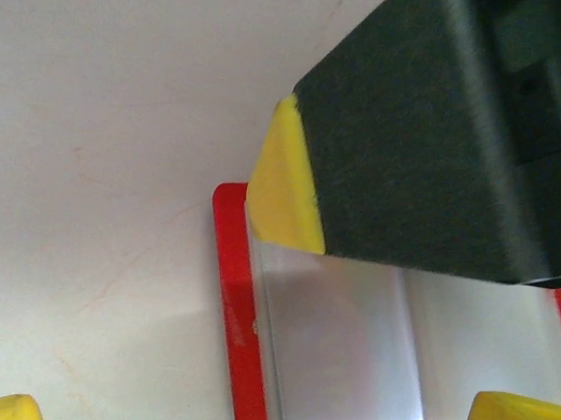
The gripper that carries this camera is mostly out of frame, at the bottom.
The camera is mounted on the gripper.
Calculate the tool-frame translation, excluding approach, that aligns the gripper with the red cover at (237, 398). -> left 0.01m, down 0.04m
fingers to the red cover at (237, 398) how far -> 0.06m
